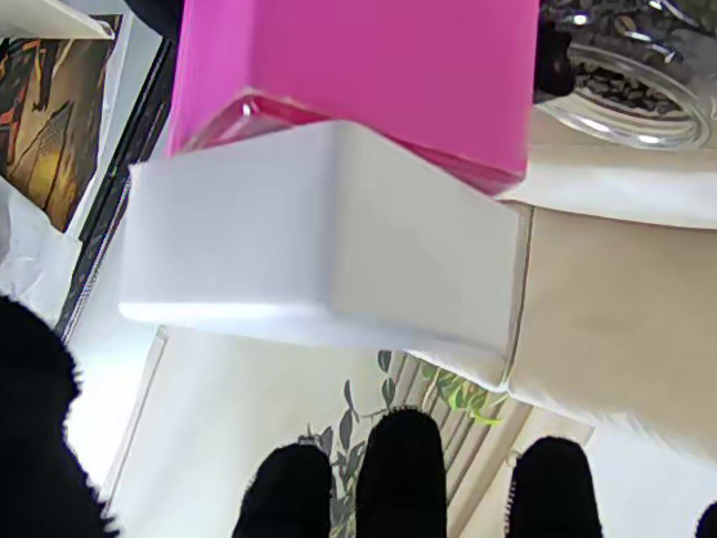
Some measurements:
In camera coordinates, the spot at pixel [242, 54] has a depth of 112 mm.
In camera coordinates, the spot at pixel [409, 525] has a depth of 117 mm.
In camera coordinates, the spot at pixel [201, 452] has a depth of 1092 mm.
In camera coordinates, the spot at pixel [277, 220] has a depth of 112 mm.
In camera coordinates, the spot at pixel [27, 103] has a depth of 2400 mm.
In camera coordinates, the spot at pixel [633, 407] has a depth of 611 mm.
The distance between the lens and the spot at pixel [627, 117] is 338 mm.
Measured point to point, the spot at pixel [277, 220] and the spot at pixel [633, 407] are 579 mm apart.
